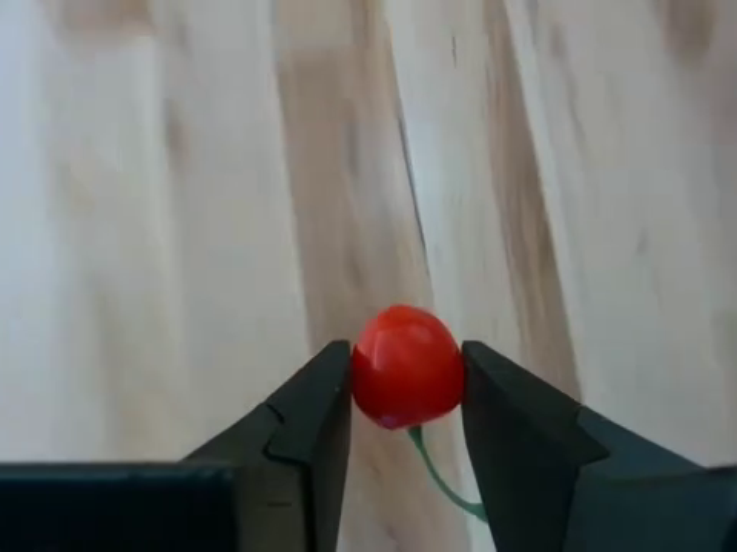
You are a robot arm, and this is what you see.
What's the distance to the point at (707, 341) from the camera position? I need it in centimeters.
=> 15.9 centimeters
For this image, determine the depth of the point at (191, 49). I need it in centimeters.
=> 17.8 centimeters
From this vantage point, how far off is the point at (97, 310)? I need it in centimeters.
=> 16.5 centimeters
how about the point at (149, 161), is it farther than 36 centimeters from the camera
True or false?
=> false
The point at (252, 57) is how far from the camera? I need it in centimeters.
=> 17.7 centimeters
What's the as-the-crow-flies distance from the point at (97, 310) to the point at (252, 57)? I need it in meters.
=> 0.103 meters
